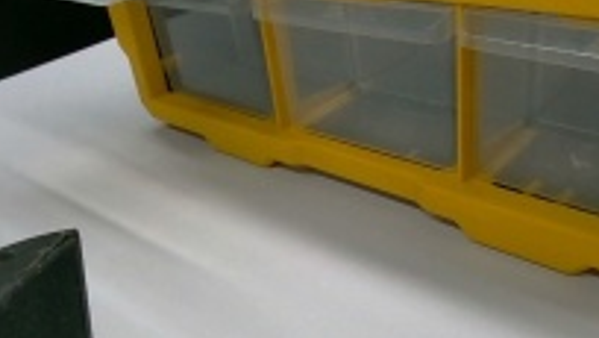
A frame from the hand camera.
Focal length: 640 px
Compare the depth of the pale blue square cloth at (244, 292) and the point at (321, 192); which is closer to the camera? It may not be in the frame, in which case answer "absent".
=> absent
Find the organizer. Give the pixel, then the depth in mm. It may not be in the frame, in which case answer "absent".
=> (535, 227), 262 mm
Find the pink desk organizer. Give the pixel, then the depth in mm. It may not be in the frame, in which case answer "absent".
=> absent
